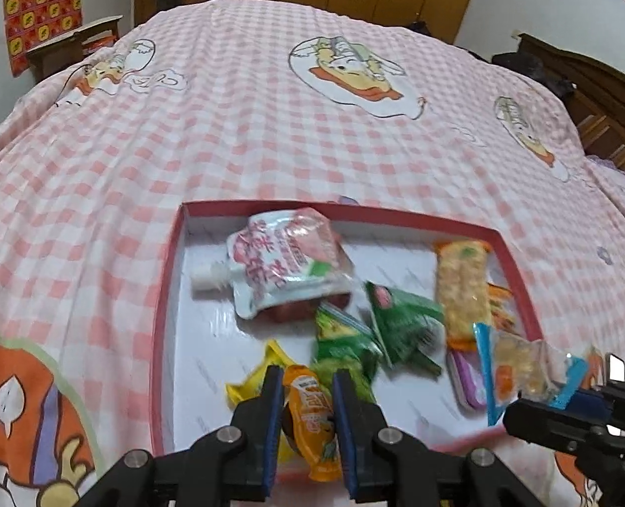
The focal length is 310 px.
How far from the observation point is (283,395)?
0.333 feet

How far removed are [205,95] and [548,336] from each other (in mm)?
510

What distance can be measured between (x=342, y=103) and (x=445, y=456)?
0.484 m

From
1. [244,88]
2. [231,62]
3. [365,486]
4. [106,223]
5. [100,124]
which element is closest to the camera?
[365,486]

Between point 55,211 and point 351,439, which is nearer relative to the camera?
point 351,439

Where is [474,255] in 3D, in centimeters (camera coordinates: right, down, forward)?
(12.9, -0.2, 22.0)

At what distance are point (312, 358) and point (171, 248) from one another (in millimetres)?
110

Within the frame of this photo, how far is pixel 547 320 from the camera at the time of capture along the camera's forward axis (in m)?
0.240

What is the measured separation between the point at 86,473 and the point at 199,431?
0.076 meters

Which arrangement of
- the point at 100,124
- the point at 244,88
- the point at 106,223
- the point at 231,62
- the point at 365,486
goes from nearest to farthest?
the point at 365,486, the point at 106,223, the point at 100,124, the point at 244,88, the point at 231,62

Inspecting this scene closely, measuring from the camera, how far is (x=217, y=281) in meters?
0.187

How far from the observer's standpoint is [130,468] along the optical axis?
0.172 ft

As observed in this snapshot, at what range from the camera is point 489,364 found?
11.6cm

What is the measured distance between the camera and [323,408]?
10.1 cm

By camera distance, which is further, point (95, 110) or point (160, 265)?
point (95, 110)

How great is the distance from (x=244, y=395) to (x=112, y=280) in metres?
0.118

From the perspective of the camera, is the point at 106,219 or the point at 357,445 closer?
the point at 357,445

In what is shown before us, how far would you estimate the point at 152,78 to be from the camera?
0.403 meters

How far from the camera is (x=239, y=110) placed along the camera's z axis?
14.08 inches

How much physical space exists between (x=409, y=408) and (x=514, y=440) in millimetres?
107

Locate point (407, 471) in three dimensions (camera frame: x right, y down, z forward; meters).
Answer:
(0.024, 0.052, 0.057)

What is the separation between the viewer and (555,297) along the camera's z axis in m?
0.258

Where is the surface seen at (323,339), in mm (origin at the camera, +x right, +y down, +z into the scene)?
(6, 48, 165)
